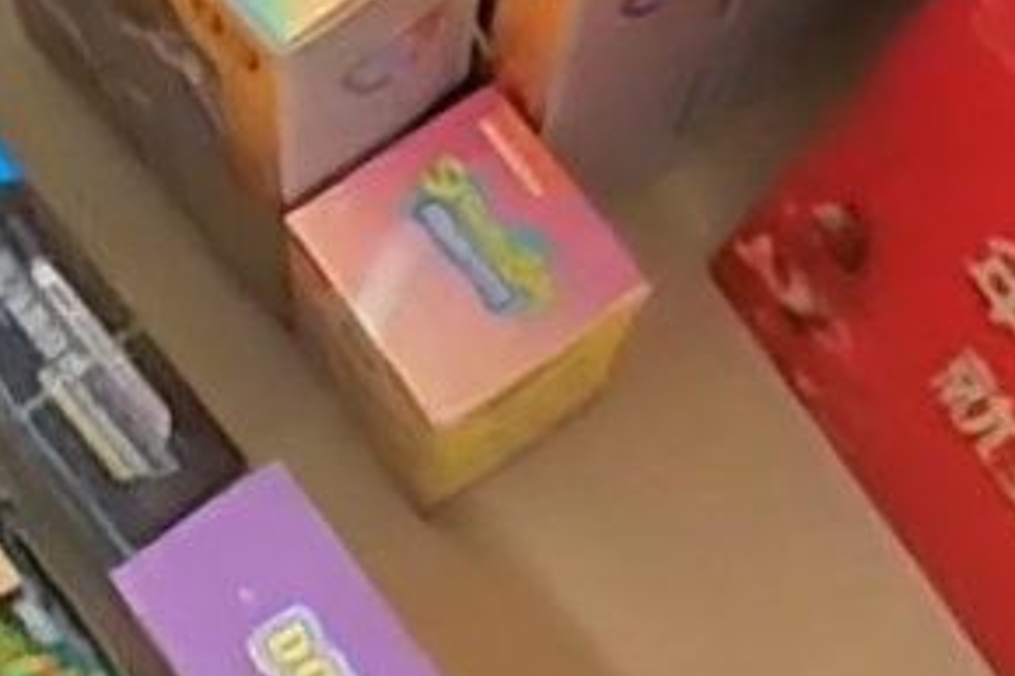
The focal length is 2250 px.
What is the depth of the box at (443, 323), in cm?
64.5
